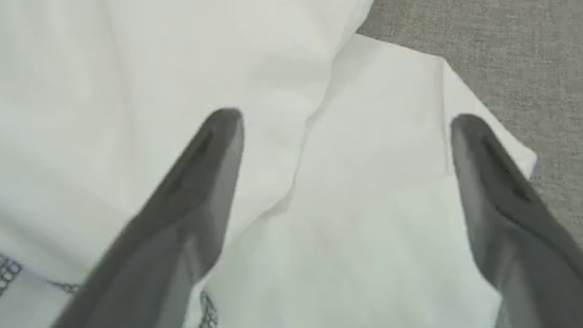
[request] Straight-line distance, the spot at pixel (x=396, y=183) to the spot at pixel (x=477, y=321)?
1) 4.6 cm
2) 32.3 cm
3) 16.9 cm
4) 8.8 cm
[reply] 1) 4.6 cm
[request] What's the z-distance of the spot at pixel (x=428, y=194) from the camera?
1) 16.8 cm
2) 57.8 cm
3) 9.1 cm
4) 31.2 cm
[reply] 1) 16.8 cm
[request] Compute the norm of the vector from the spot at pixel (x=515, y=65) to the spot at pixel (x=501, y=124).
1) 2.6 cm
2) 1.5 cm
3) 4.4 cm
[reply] 1) 2.6 cm
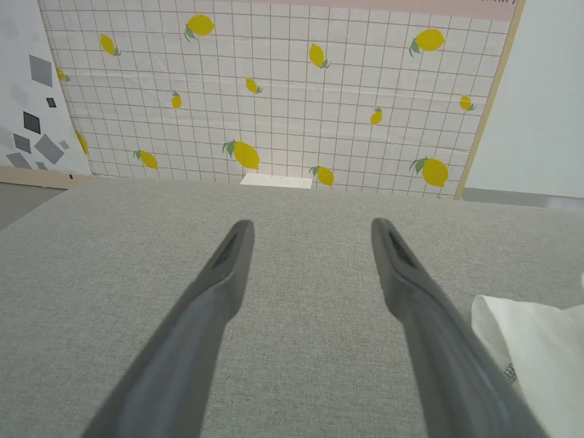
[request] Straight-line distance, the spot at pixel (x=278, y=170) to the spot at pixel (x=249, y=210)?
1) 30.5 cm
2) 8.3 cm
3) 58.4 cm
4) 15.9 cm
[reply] 3) 58.4 cm
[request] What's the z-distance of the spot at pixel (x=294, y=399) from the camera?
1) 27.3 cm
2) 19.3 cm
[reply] 2) 19.3 cm
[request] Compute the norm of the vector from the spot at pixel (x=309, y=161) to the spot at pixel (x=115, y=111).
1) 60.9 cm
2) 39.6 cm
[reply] 1) 60.9 cm
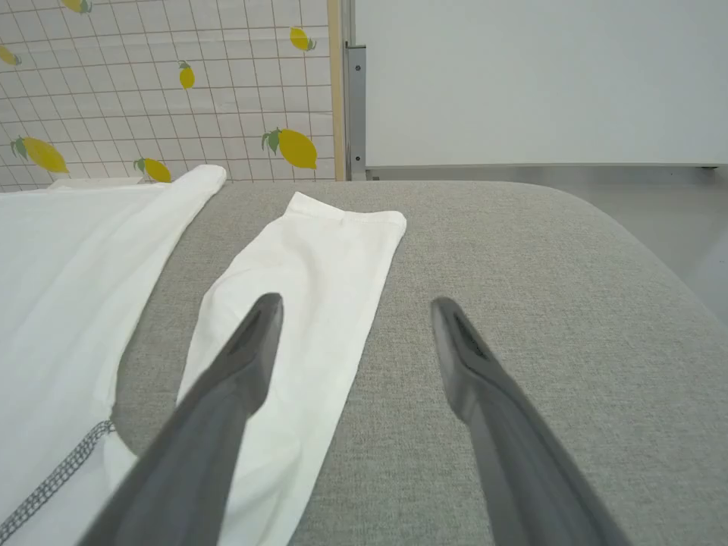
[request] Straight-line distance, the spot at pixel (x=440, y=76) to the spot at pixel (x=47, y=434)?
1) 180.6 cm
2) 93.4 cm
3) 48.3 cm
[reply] 2) 93.4 cm
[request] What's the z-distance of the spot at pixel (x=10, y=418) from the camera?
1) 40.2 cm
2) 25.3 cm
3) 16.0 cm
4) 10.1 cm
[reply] 3) 16.0 cm
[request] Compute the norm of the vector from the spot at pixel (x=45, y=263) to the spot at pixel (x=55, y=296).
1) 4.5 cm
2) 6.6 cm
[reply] 1) 4.5 cm
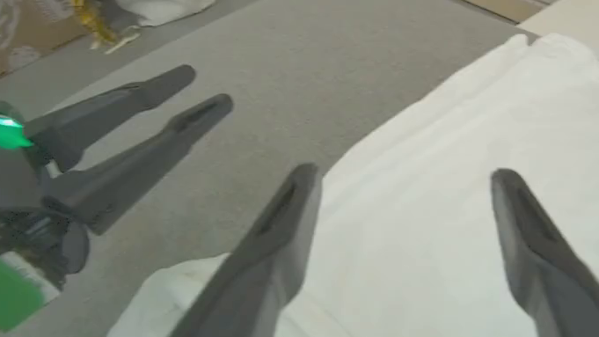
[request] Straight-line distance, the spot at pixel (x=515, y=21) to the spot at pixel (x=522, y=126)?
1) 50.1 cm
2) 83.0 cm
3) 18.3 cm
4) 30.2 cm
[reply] 2) 83.0 cm
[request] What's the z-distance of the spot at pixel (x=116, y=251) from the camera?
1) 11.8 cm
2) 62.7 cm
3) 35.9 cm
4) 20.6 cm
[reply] 3) 35.9 cm
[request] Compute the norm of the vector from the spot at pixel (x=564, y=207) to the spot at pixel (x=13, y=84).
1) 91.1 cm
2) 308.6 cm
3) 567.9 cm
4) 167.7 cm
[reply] 4) 167.7 cm
